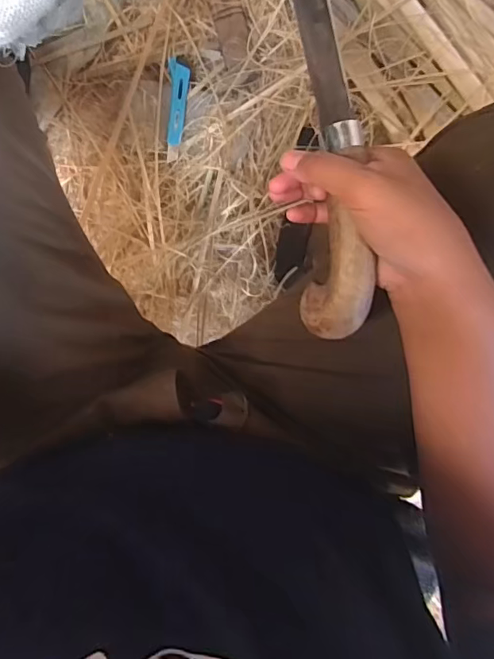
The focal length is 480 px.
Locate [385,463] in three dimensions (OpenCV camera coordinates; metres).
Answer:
(0.098, 0.092, 0.416)

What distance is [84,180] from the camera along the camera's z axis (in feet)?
2.37

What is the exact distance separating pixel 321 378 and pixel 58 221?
239mm

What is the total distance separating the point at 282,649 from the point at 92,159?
2.196 feet

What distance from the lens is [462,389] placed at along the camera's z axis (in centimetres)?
33.3

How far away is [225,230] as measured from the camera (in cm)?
73.3

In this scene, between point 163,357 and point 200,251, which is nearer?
point 163,357

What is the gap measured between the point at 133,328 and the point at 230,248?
0.34m

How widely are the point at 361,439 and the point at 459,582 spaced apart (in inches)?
3.71

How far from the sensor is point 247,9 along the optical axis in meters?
0.67

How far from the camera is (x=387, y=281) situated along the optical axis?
0.33 m

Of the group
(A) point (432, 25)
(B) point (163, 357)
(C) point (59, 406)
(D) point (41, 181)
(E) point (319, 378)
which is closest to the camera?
(D) point (41, 181)

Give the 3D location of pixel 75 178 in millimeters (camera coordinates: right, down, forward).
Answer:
(-281, -246, 719)

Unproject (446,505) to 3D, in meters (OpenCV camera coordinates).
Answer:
(0.123, 0.104, 0.373)

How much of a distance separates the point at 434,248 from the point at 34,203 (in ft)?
0.86

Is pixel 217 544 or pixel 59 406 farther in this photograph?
pixel 59 406

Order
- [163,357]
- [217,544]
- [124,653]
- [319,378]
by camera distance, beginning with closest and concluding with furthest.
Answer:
[124,653], [217,544], [319,378], [163,357]

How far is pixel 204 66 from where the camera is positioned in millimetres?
692

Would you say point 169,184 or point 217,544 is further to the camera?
point 169,184

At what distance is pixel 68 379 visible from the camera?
0.37 m

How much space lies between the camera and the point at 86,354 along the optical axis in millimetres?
381

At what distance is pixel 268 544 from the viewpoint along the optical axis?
30.3 centimetres

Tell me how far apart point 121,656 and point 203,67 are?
719 millimetres
